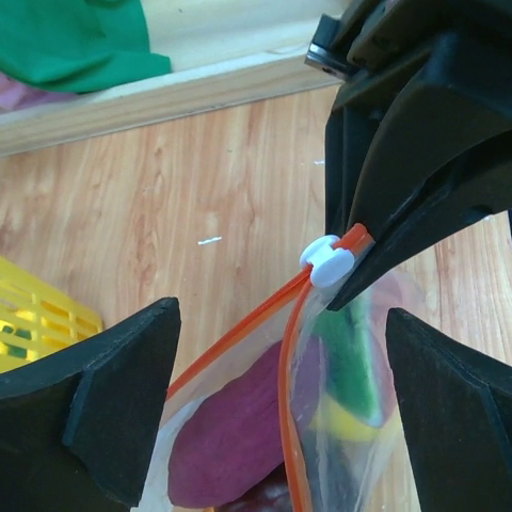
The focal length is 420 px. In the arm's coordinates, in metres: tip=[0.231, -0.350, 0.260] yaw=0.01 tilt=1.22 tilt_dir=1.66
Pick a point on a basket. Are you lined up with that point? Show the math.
Basket: at (2, 319)
Where the gripper would land if it went straight down: (280, 311)
Gap right in the image: about -0.215 m
Gap up in the image: about 0.018 m
Image right, in the arm's axes = (cos(yaw), sin(yaw)) = (cos(0.01), sin(0.01)) = (1.000, 0.010)
Image up, in the arm's axes = (-sin(yaw), cos(yaw)) = (-0.010, 1.000)
Move = gap right * image right + gap up * image up = -0.215 * (1.000, 0.010) + 0.018 * (-0.010, 1.000) = (-0.215, 0.016) m
Target = tip + move = (0.231, -0.350) + (-0.215, 0.016) = (0.016, -0.334) m
Distance to move = sqrt((-0.215)^2 + 0.016^2) = 0.216 m
Lined up (within 0.02 m)? 0.216 >= 0.02, so no
